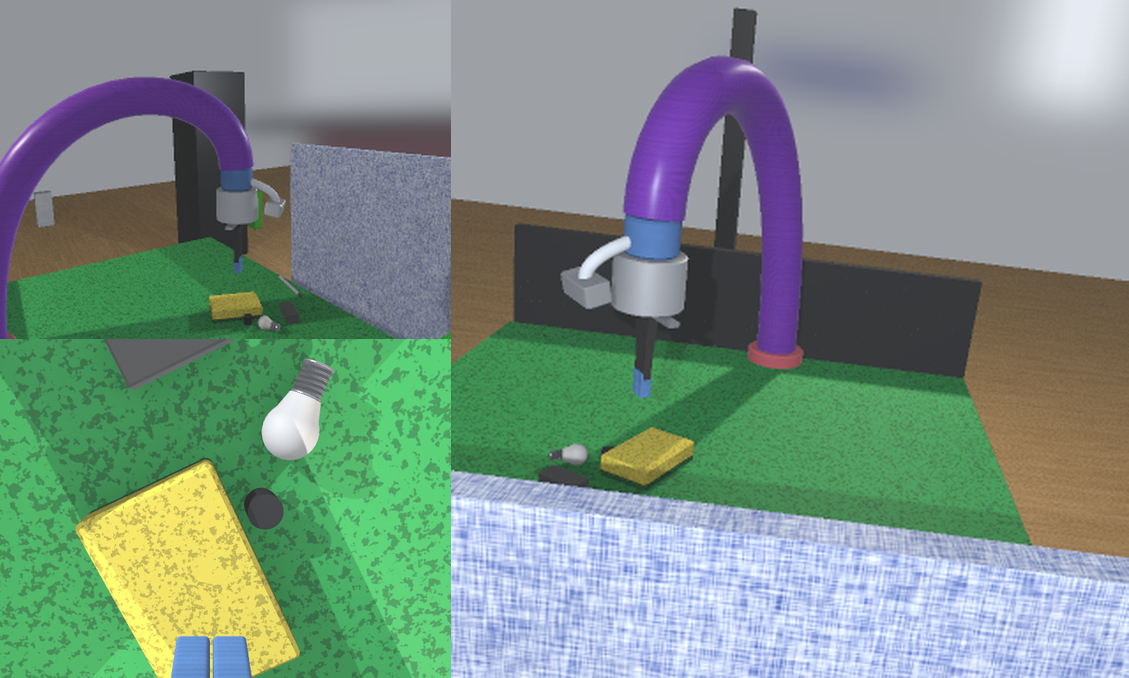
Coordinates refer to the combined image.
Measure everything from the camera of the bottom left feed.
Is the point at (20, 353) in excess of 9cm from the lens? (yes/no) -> Yes.
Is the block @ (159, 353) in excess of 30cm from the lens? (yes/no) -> No.
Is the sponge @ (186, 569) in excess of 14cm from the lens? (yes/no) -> Yes.
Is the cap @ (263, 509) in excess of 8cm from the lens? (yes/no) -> Yes.
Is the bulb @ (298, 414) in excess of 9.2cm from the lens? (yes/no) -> Yes.
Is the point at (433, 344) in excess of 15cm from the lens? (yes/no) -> Yes.
